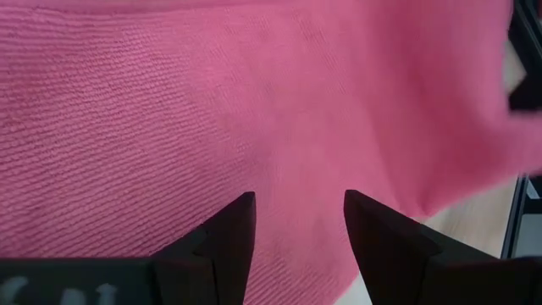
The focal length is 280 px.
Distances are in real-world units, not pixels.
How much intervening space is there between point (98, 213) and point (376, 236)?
0.088m

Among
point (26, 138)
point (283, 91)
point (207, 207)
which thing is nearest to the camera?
point (26, 138)

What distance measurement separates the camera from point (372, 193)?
16.1cm

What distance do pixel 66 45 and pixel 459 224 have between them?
265 mm

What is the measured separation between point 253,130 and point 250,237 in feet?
0.174

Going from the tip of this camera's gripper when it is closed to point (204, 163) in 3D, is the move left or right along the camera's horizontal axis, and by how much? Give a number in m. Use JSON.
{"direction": "left", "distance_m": 0.038}

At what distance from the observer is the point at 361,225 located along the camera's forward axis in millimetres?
88

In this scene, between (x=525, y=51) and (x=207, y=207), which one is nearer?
(x=207, y=207)

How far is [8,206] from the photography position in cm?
7.8

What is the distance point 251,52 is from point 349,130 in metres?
0.071

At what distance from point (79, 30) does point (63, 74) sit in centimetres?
1.8

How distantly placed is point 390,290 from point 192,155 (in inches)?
3.20

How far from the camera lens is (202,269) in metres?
0.051

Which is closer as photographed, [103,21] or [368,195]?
[103,21]

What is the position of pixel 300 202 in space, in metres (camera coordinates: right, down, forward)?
(0.013, 0.023, 0.133)

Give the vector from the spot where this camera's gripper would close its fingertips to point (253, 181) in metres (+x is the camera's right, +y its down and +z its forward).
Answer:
(-0.019, -0.007, 0.012)

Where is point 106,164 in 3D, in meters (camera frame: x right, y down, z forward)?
(-0.057, 0.003, 0.093)

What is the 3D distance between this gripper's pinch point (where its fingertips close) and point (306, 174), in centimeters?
3.0

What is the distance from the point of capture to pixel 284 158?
13.2cm

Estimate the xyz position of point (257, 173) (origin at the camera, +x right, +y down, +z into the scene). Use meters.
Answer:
(-0.007, 0.008, 0.123)

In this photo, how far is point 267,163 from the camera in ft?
0.416

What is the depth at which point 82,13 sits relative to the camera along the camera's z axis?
3.87 inches

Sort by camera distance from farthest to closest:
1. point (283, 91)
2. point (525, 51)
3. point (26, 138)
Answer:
point (525, 51) > point (283, 91) > point (26, 138)

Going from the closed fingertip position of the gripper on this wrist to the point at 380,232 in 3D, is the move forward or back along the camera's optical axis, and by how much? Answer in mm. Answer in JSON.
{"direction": "back", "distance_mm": 34}

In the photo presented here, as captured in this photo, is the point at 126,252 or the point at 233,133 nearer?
the point at 126,252

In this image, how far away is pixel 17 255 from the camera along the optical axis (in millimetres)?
78

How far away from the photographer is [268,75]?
0.449 feet
